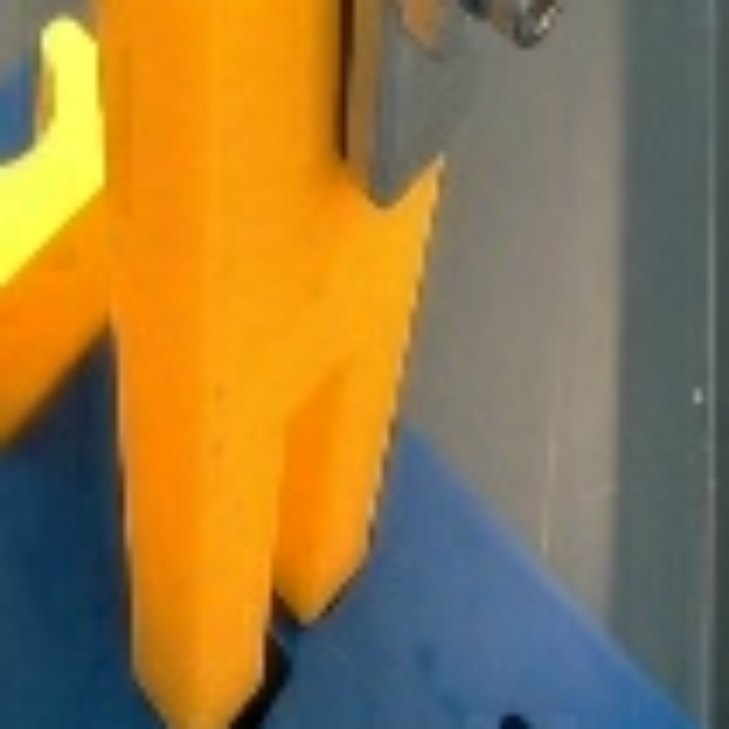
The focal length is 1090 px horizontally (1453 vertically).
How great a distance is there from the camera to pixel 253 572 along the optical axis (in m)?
0.207

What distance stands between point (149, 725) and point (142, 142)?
4.79 inches

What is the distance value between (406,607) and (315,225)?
0.367ft

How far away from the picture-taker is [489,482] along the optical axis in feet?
1.086

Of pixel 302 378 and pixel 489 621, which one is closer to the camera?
pixel 302 378

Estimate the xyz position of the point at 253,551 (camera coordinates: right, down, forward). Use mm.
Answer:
(-21, 26, 202)

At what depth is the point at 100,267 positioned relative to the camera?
23.3cm

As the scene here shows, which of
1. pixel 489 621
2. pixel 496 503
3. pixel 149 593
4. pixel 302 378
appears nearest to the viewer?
pixel 302 378

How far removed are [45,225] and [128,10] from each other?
0.091 meters

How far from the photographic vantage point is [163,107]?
0.418 feet

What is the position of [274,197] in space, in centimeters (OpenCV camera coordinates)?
(-1.2, -1.7, 14.5)

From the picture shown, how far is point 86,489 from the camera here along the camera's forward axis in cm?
24.0

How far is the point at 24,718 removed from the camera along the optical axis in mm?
219

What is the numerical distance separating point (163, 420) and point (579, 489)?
19.8 centimetres

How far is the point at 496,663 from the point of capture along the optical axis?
25.4 cm

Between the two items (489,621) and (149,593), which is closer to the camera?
(149,593)

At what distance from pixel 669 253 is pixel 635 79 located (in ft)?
0.191

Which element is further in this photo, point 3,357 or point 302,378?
point 3,357

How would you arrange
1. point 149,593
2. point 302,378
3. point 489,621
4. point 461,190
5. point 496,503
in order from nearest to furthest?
point 302,378 < point 149,593 < point 489,621 < point 496,503 < point 461,190

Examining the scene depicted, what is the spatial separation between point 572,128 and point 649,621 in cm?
13.7

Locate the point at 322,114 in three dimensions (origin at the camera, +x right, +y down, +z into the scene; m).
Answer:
(-0.006, -0.025, 0.143)

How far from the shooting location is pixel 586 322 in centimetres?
36.3

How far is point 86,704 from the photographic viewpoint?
0.734 ft
